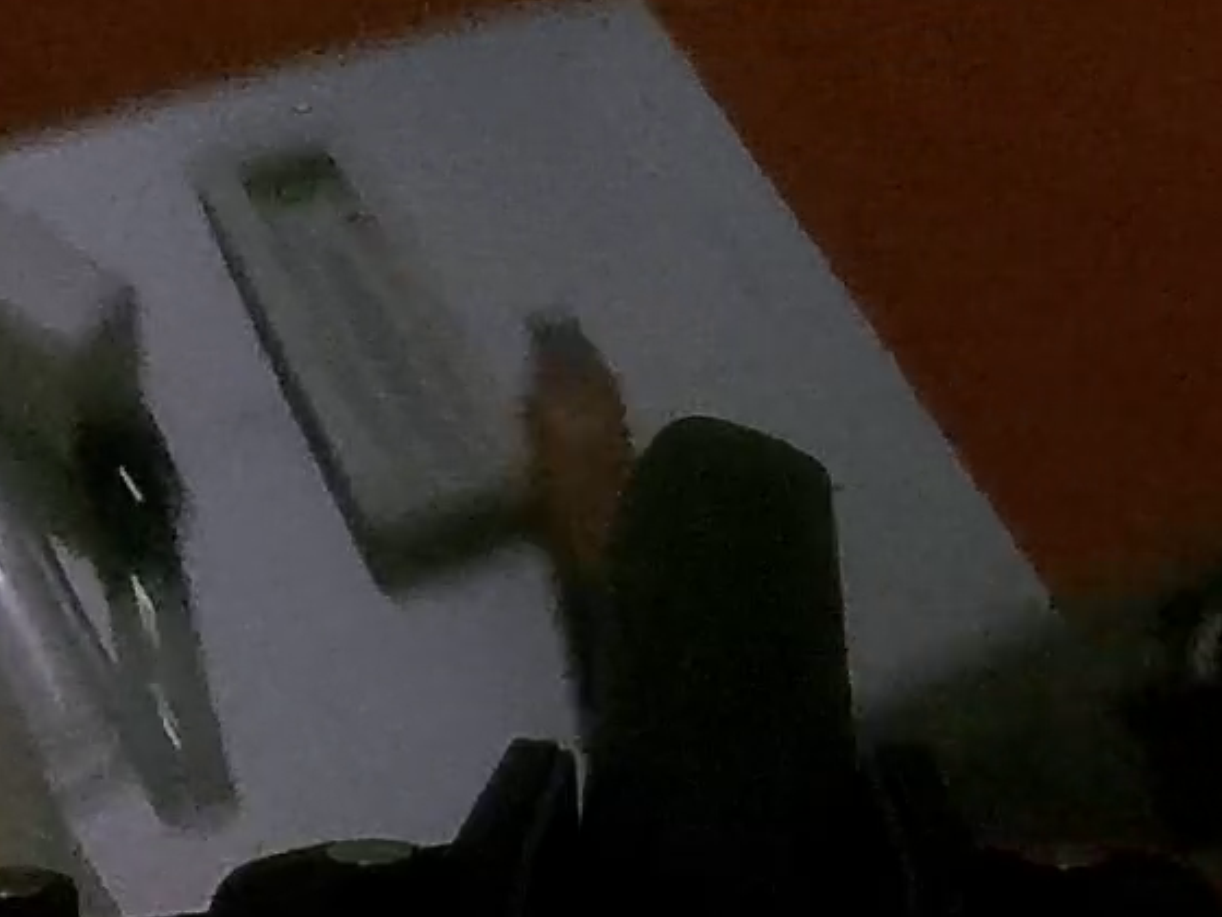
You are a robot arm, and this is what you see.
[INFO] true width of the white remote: 1.8 inches
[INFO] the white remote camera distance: 15.5 inches
